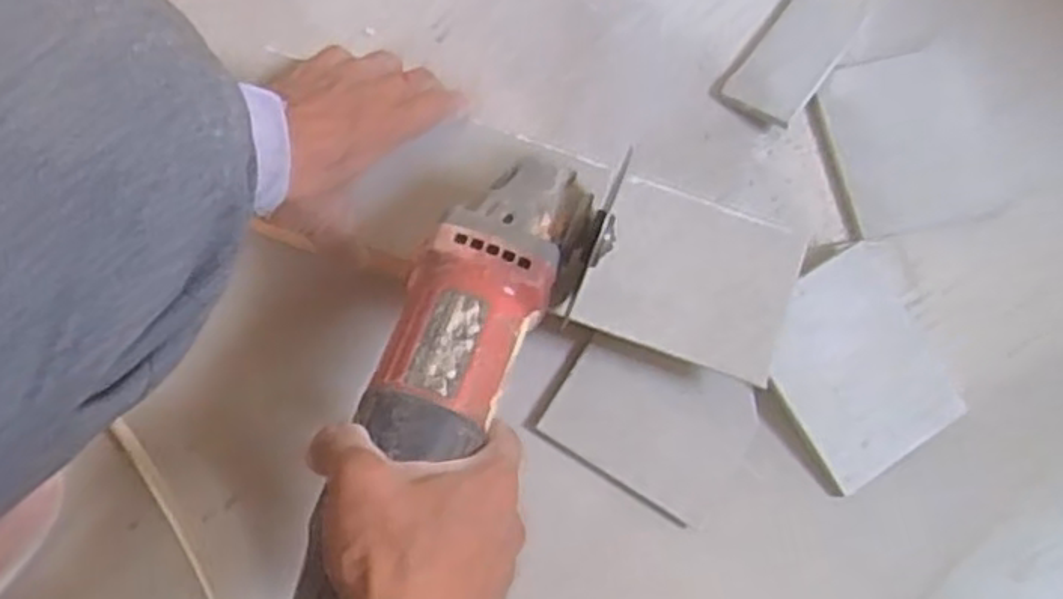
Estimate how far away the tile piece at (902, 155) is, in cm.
61.8
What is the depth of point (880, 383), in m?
0.561
